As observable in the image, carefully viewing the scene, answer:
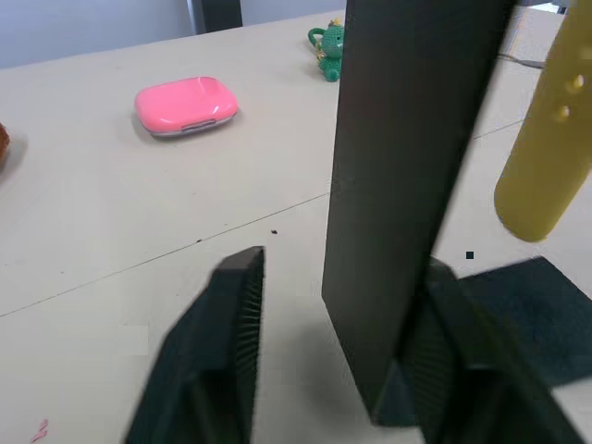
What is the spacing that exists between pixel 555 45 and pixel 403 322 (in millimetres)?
62

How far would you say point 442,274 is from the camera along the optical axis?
7.0 centimetres

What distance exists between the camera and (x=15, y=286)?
180 millimetres

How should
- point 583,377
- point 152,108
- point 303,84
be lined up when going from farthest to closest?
point 303,84 → point 152,108 → point 583,377

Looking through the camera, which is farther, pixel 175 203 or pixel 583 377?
pixel 175 203

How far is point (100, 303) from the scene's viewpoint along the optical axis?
17.0 cm

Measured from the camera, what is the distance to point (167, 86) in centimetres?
31.6

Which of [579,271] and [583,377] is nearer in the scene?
[583,377]

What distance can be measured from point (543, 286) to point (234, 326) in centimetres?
15.6

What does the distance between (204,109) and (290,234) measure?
148 millimetres

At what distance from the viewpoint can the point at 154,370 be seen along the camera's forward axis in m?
0.062

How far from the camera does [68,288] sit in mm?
178

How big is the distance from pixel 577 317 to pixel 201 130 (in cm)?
26.3

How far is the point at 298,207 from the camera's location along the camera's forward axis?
21.6 cm

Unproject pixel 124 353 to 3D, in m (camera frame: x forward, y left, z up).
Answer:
(0.150, 0.069, -0.054)

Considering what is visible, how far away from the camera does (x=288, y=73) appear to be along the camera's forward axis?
0.375 m

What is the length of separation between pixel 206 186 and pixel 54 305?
0.106 m

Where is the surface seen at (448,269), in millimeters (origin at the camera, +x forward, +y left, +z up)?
(72, -31, -9)

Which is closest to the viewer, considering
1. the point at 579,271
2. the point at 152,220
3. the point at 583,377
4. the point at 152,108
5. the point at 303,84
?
the point at 583,377

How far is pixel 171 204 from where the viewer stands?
22.3 centimetres

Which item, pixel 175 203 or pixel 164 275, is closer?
pixel 164 275

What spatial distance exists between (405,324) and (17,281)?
196mm

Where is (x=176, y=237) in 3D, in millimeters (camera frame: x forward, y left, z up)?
(201, 64, -8)
